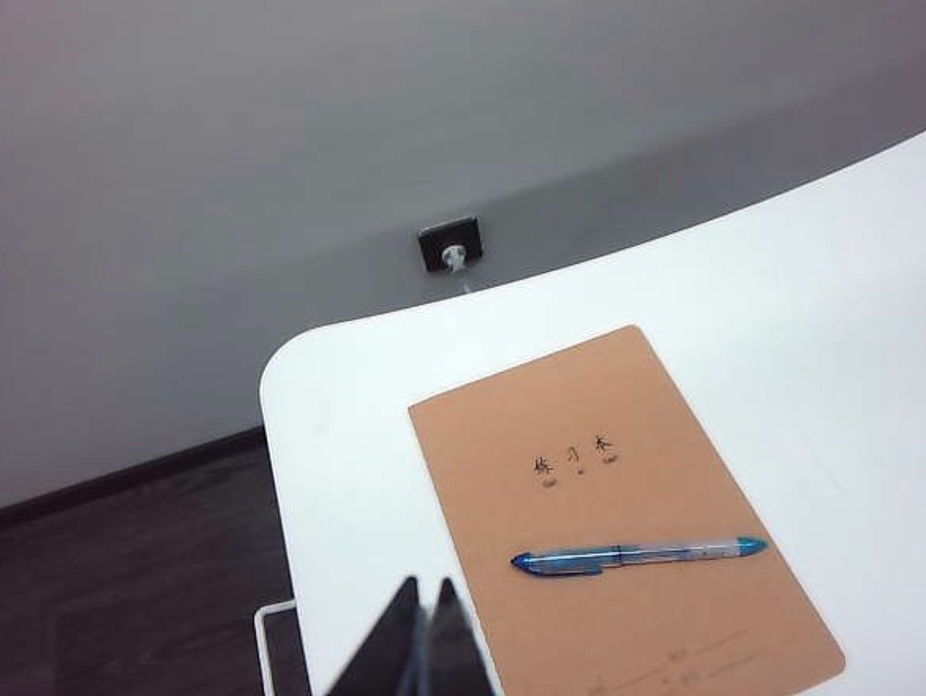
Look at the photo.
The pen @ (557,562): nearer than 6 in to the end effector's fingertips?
no
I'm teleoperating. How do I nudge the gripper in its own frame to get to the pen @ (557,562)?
right 1.7 in, down 10.3 in, forward 9.7 in
